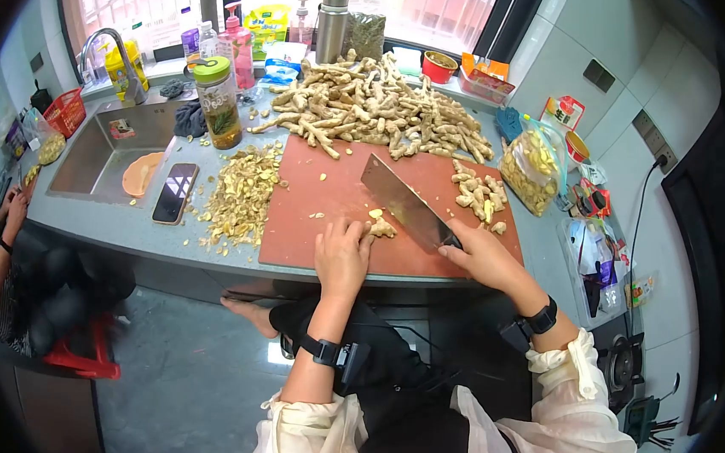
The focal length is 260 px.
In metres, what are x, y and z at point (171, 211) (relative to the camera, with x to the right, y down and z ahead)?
(-0.380, -0.026, 0.420)

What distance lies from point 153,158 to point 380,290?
120.4cm

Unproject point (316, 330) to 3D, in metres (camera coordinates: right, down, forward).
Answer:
(-0.066, 0.150, 0.353)

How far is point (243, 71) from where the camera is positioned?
586 mm

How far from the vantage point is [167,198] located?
0.431 metres

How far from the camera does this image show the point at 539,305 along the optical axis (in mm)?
288

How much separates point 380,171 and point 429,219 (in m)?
0.108

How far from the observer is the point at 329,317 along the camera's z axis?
0.363 metres

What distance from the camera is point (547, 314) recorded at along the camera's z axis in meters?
0.286

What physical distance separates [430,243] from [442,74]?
1.951 ft

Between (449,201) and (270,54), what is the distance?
0.668 meters

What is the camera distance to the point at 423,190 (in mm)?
537

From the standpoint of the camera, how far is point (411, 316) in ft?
4.038

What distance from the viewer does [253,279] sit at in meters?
0.779

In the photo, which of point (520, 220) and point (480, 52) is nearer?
point (520, 220)

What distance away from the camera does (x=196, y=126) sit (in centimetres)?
50.0

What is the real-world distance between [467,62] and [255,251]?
0.885 m

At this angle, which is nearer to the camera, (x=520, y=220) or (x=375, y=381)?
(x=375, y=381)

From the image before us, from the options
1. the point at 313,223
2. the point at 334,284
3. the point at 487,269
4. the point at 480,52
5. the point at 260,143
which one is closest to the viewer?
the point at 487,269

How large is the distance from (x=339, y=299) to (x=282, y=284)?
50.0 centimetres

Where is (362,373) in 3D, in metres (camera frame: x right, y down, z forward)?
(0.001, 0.300, 0.474)

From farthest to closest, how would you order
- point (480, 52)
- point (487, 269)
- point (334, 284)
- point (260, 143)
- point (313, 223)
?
point (480, 52) > point (260, 143) > point (313, 223) > point (334, 284) > point (487, 269)

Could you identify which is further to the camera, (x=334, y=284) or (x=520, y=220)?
(x=520, y=220)
